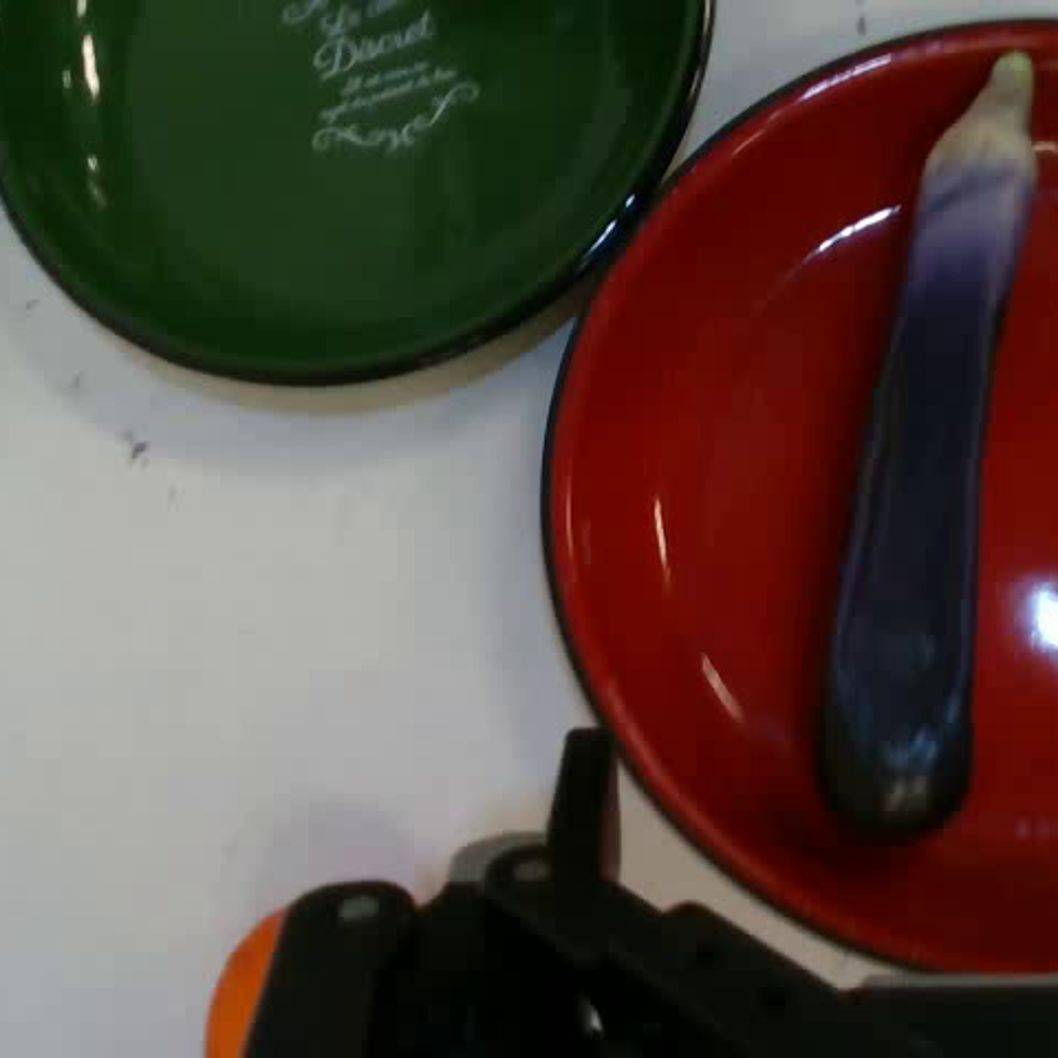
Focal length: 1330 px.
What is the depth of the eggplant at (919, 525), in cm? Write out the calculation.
Physical span ≈ 18.9 cm
Edge pixels: (885, 836), (965, 109)
Span in the image = √((965 - 885)² + (836 - 109)²) = 731 px
Distance from the camera = focal length × physical span / span in the image = 1330 × 18.9 / 731 = 34.4 cm
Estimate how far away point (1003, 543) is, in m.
0.364
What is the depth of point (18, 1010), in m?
0.386
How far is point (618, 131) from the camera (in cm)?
39.5
